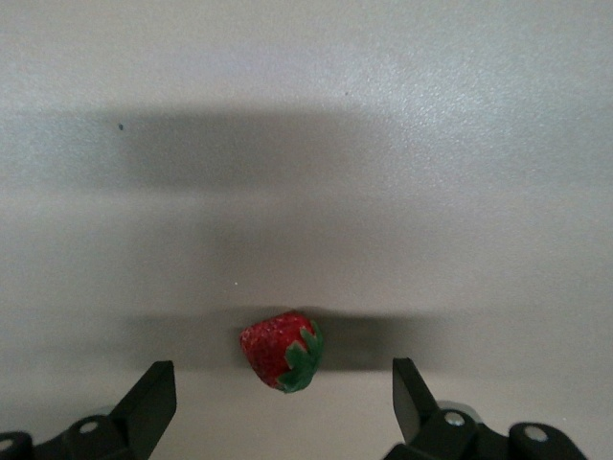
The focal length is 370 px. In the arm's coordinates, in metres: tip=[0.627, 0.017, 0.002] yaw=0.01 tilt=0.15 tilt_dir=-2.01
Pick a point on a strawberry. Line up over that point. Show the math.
Strawberry: pixel (282, 351)
Spot straight below the gripper: (284, 366)
Gap right in the picture ≈ 0.000 m
Gap up in the picture ≈ 0.014 m
Picture right, in the arm's axes = (cos(yaw), sin(yaw)) = (cos(0.01), sin(0.01)) = (1.000, 0.010)
Picture up, in the arm's axes = (-sin(yaw), cos(yaw)) = (-0.010, 1.000)
Move = gap right × picture right + gap up × picture up = 0.000 × (1.000, 0.010) + 0.014 × (-0.010, 1.000) = (0.000, 0.014) m
Target = tip + move = (0.627, 0.017) + (0.000, 0.014) = (0.627, 0.031) m
Length of the move = √(0.000² + 0.014²) = 0.014 m
Lined up to begin with (within 0.02 m)? 0.014 < 0.02, so yes
